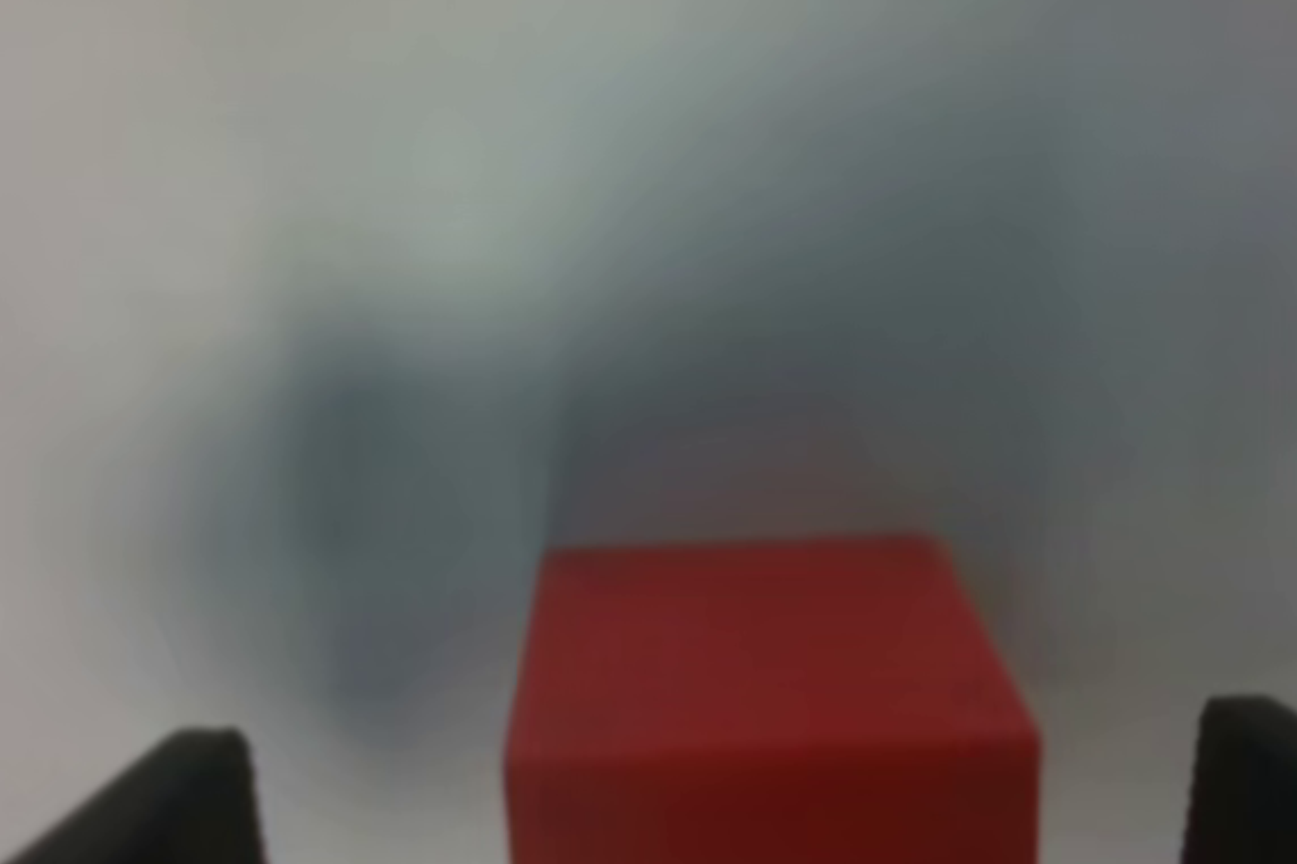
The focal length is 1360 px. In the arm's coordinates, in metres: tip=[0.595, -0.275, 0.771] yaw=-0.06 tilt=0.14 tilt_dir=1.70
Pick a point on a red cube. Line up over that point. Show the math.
Red cube: at (765, 758)
Spot straight below the gripper: (710, 790)
Offset right in the picture ≈ 0.003 m
Offset up in the picture ≈ 0.011 m
Picture right, in the arm's axes = (cos(yaw), sin(yaw)) = (cos(-0.06), sin(-0.06)) = (0.998, -0.060)
Picture up, in the arm's axes = (-sin(yaw), cos(yaw)) = (0.060, 0.998)
Move = offset right × picture right + offset up × picture up = 0.003 × (0.998, -0.060) + 0.011 × (0.060, 0.998) = (0.004, 0.011) m
Goal = tip + move = (0.595, -0.275) + (0.004, 0.011) = (0.599, -0.264) m
Distance to move = √(0.004² + 0.011²) = 0.012 m
Lined up before the move (within 0.02 m)? 0.012 < 0.02, so yes
